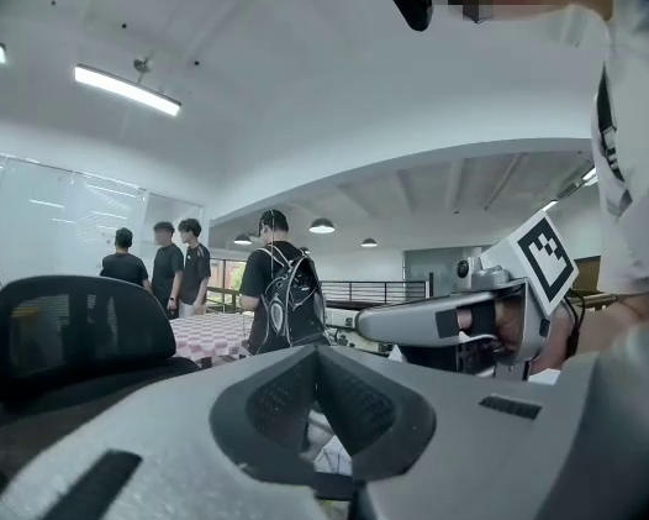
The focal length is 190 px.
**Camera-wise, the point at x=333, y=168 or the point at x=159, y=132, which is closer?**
point at x=333, y=168

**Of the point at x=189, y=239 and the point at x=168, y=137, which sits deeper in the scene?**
point at x=168, y=137

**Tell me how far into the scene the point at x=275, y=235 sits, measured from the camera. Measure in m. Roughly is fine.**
1.2

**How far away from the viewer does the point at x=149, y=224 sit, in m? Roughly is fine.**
2.2

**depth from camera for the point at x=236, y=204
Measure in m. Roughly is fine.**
2.7

